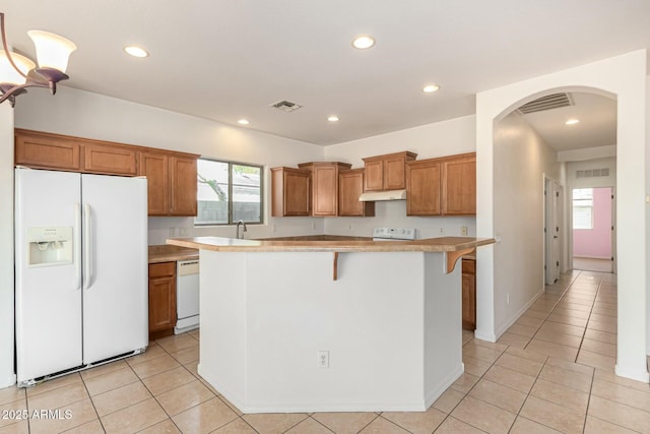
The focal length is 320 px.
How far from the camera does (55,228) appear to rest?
2.71m

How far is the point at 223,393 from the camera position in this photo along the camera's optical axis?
2451 millimetres

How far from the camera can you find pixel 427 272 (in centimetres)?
224

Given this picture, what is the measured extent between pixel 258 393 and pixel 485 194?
2946mm

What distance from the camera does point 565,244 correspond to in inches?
292

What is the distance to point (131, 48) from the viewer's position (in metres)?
2.55

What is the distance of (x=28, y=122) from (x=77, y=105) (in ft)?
1.54

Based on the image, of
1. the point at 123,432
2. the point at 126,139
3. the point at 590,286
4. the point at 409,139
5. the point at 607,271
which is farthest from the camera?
the point at 607,271

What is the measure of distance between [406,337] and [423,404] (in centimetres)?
47

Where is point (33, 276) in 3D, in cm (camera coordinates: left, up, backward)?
(237, -49, -261)

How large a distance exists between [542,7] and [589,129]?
4096 mm

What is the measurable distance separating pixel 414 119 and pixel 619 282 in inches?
115

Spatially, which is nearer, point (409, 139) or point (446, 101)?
point (446, 101)

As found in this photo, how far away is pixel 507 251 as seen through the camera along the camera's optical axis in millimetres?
3836

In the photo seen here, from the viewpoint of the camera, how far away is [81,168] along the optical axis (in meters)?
3.18

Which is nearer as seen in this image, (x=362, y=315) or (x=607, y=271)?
(x=362, y=315)

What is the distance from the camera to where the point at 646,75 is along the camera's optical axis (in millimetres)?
2855

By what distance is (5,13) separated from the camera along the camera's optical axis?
2.12m

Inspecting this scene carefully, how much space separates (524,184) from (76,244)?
17.3ft

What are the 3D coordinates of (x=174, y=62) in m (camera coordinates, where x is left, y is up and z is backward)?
(1.32, 1.35, -2.80)

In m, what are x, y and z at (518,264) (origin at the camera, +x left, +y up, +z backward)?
(-2.55, -0.63, -4.22)

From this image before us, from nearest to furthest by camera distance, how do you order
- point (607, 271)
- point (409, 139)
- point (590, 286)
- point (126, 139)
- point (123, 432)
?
point (123, 432)
point (126, 139)
point (409, 139)
point (590, 286)
point (607, 271)

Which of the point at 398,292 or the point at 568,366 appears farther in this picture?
the point at 568,366
